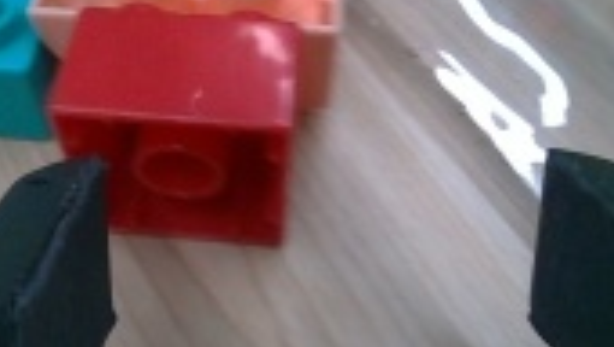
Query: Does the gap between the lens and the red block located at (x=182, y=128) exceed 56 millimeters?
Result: yes
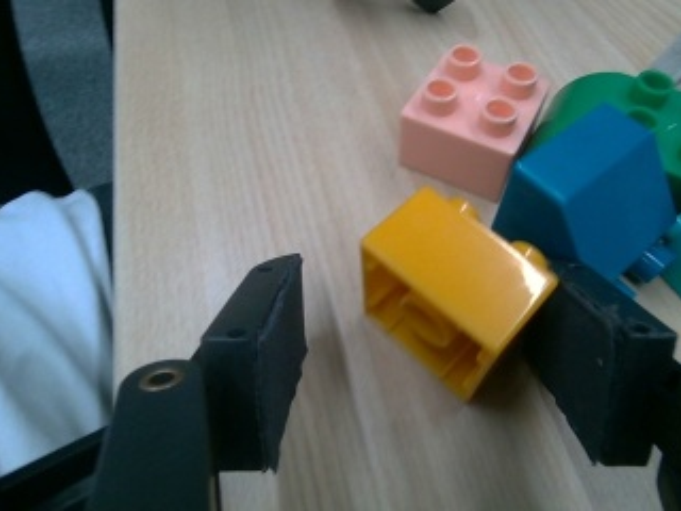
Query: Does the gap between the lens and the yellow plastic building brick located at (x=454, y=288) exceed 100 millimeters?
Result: no
